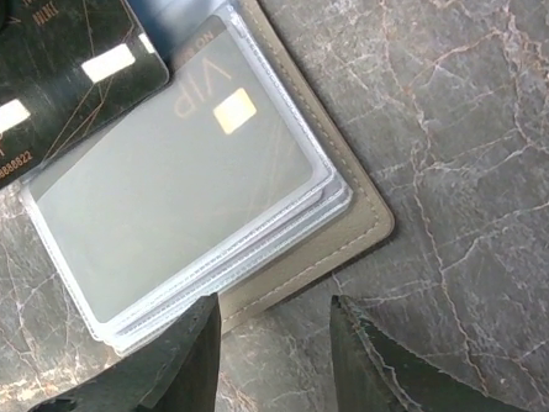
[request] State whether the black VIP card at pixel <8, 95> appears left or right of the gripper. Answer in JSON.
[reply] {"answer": "left"}
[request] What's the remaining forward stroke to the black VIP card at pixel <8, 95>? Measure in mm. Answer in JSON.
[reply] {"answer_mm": 54}
